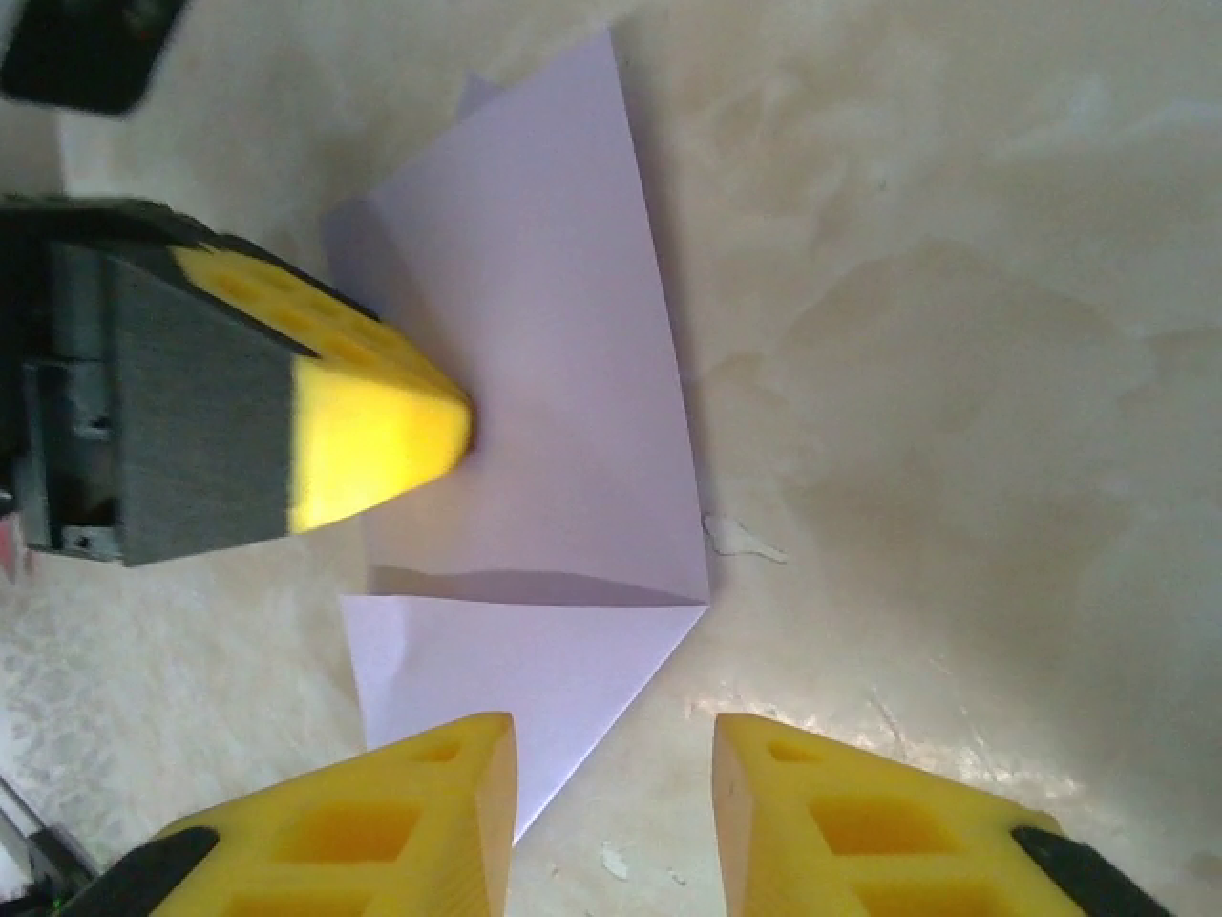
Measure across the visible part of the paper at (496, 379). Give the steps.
Actual size ≈ 14.5 cm
Opposite edges: (462, 123), (553, 793)
Size in the image = √((553 - 462)² + (793 - 123)²) = 676 px
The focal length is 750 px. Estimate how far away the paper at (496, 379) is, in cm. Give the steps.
Depth = focal length × actual size / size in the image = 750 × 14.5 / 676 = 16.1 cm
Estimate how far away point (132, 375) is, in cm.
13.1
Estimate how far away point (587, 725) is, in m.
0.16
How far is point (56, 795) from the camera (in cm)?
44.6
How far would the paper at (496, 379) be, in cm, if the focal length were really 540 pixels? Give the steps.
Depth = focal length × actual size / size in the image = 540 × 14.5 / 676 = 11.6 cm
